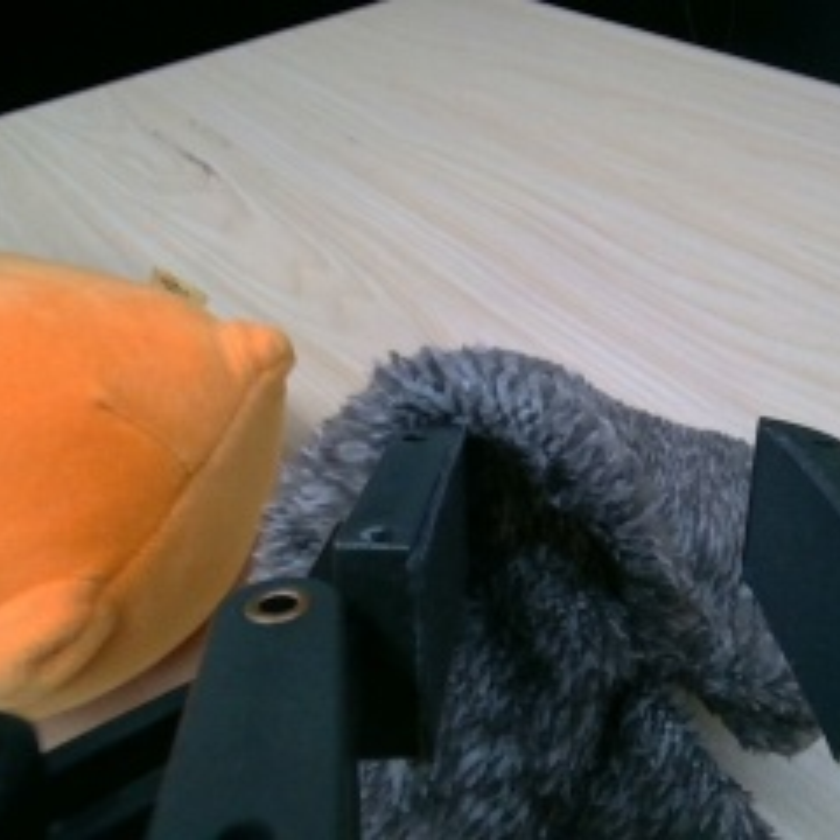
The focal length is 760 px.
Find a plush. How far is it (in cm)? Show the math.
Position in the image: (36, 411)
Opposite edges: (43, 264), (43, 715)
Apparent span = 715 - 264 = 451 px
True span ≈ 10.6 cm
Depth = focal length * true span / apparent span = 760 * 10.6 / 451 = 17.9 cm
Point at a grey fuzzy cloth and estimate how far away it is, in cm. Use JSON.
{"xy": [614, 624], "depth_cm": 14.2}
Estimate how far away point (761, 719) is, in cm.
16.3
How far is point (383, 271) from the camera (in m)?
0.358
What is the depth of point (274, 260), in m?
0.370
